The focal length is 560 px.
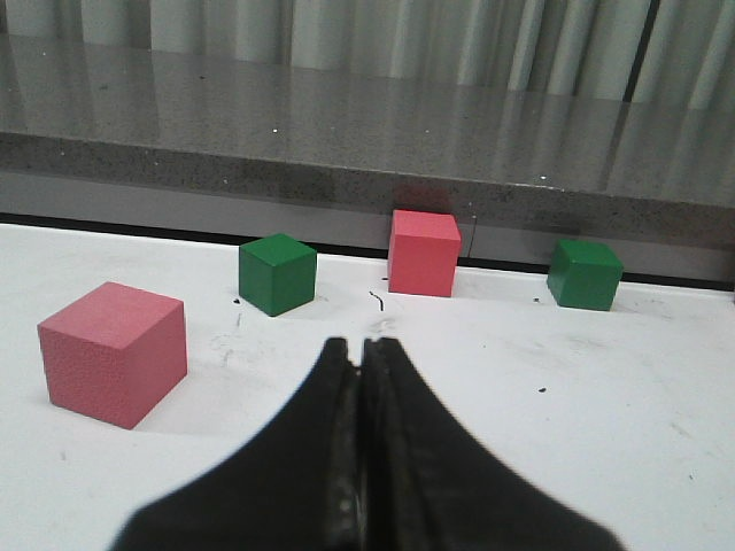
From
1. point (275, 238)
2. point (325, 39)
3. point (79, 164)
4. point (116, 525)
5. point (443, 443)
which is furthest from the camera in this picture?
point (325, 39)

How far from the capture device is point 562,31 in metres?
1.097

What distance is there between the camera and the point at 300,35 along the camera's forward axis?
111.1cm

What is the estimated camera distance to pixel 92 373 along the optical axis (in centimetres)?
33.1

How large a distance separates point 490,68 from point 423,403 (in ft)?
3.778

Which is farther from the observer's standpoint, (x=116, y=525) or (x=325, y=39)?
(x=325, y=39)

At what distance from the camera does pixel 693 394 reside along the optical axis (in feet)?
1.414

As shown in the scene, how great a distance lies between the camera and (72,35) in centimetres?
113.7

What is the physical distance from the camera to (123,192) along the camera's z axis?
0.568 meters

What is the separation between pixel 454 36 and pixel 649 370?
836 mm

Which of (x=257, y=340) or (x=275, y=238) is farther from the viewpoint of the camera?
(x=275, y=238)

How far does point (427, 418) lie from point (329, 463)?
0.83 inches

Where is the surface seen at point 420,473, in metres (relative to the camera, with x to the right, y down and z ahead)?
(0.006, 0.027, 0.069)

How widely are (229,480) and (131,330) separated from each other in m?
0.295

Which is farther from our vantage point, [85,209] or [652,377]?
[85,209]

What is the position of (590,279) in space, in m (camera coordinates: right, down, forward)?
(0.203, 0.027, 0.518)

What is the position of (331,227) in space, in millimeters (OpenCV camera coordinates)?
(-38, -23, 580)

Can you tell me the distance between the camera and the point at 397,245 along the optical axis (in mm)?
503

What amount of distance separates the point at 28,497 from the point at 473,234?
1.398 feet

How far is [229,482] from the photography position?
0.212 ft

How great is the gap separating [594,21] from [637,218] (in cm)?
70.1

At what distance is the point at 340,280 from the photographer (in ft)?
1.758

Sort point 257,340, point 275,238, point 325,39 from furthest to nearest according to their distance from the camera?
point 325,39, point 275,238, point 257,340
